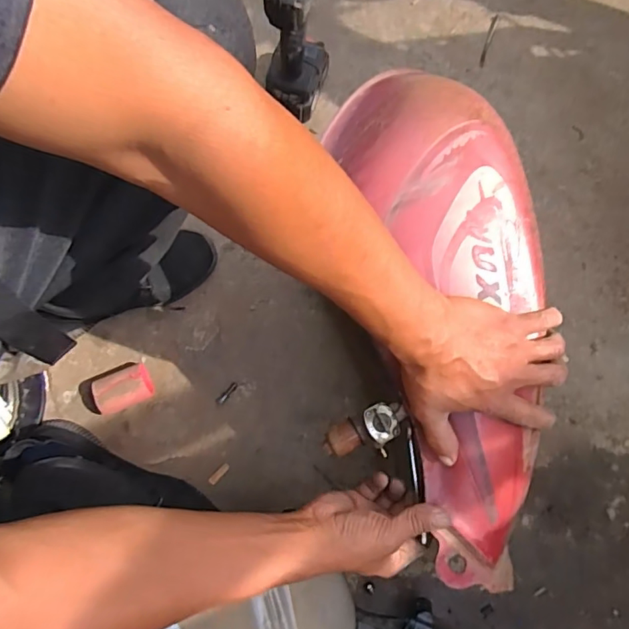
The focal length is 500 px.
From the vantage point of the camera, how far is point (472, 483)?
457 millimetres

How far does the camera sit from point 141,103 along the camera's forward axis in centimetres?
20.4

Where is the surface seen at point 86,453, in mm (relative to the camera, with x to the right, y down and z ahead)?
(-261, 159, 574)

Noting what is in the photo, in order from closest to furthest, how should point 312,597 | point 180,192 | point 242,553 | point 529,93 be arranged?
point 180,192 < point 242,553 < point 312,597 < point 529,93

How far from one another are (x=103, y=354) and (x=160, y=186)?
485 millimetres

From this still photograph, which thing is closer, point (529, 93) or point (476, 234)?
point (476, 234)

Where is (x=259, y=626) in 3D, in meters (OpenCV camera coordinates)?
(-0.057, 0.321, 0.517)

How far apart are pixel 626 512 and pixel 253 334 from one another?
546 millimetres

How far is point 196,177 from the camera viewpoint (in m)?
0.24

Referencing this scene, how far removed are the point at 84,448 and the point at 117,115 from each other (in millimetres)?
487

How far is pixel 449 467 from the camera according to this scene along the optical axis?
0.46m

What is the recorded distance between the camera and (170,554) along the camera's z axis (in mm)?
371

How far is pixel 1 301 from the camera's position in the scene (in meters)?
0.37

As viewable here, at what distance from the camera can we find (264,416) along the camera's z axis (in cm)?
68.0

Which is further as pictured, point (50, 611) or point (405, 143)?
point (405, 143)

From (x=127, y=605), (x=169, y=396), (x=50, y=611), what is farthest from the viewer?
(x=169, y=396)

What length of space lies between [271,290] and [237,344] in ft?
0.29

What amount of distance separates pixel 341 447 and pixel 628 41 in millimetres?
797

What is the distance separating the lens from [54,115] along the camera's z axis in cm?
19.2

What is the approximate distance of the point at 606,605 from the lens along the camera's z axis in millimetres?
627

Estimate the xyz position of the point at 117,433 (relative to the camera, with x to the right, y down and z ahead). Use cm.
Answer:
(-26.2, 15.8, 66.6)

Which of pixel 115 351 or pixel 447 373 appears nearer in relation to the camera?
pixel 447 373

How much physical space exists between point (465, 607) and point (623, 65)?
2.712 feet
